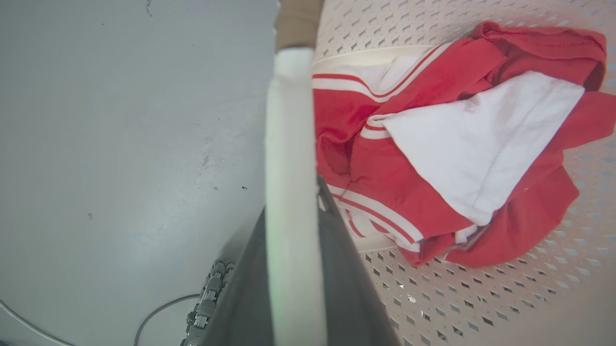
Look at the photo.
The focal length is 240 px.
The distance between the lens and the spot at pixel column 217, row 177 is 465 mm.
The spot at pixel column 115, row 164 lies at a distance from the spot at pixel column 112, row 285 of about 263 mm.
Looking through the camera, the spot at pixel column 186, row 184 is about 460 mm away.
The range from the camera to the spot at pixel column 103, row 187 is 442 mm.
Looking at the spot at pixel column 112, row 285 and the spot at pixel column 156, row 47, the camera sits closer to the spot at pixel column 156, row 47.
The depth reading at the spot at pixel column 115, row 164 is 437 mm.
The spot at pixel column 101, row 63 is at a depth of 404 mm.
